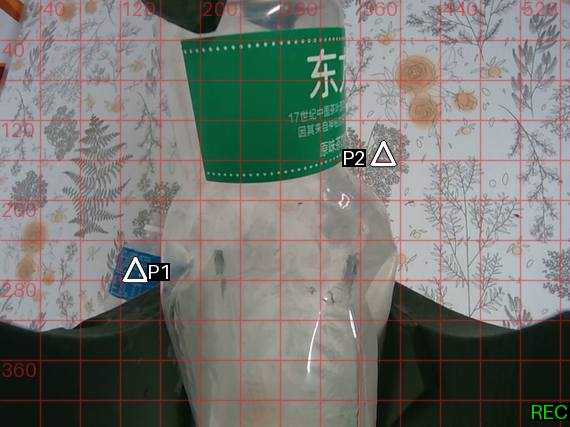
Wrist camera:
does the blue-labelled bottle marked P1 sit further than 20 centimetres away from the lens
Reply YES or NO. YES.
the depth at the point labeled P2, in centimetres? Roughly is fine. 35
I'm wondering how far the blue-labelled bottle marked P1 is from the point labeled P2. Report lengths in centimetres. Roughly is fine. 26
